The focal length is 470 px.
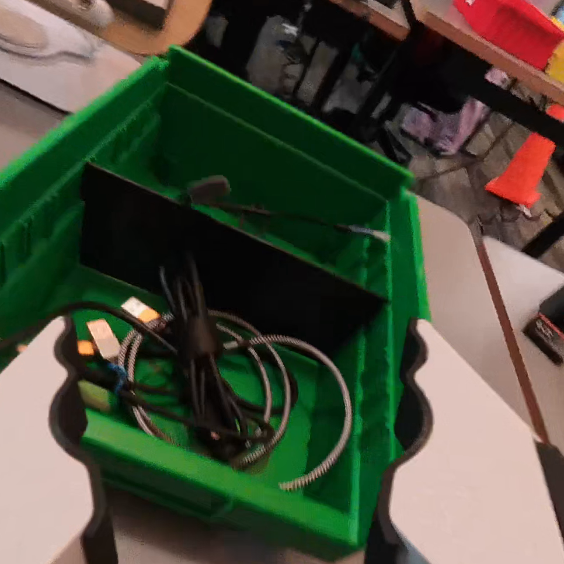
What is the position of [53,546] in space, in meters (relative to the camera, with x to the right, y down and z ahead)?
(-0.033, 0.038, 0.059)

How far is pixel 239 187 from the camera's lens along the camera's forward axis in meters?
0.417

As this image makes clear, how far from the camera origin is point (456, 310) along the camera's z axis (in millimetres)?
501

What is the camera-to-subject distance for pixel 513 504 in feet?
0.238

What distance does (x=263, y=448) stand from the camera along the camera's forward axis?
0.267 meters

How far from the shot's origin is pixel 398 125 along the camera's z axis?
3.361m

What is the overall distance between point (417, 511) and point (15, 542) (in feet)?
0.197

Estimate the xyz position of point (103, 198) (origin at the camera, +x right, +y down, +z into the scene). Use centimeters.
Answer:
(-10.5, -4.6, 27.5)

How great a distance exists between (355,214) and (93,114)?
0.751 feet

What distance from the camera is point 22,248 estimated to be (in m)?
0.221

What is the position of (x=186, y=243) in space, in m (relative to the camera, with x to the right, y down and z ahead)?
(-0.060, -0.021, 0.290)

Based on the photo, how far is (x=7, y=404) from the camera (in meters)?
0.086

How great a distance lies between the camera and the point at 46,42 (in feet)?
1.604

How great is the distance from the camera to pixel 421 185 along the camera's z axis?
2803 millimetres
